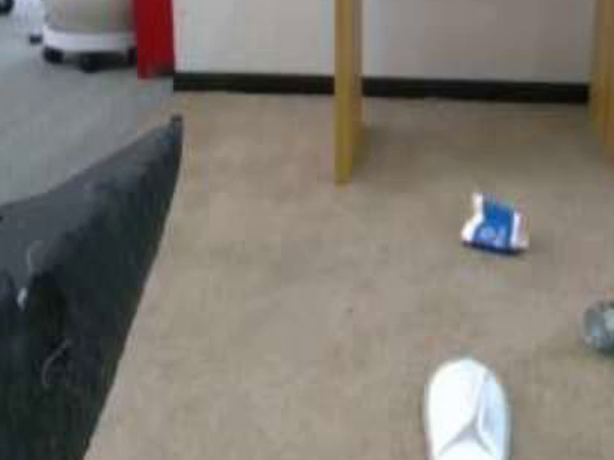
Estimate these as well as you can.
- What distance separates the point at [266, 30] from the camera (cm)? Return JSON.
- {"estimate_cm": 215.3}
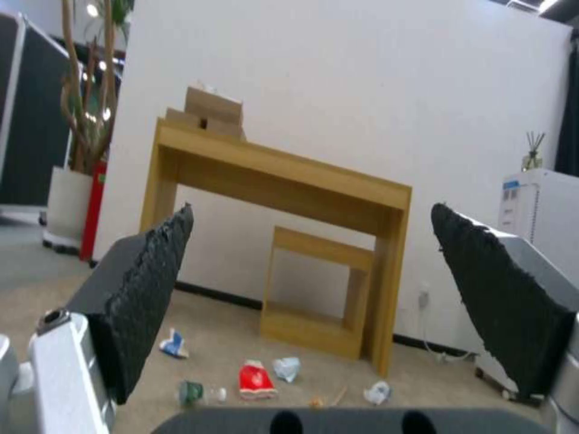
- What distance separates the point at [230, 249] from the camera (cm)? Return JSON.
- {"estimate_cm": 210.2}
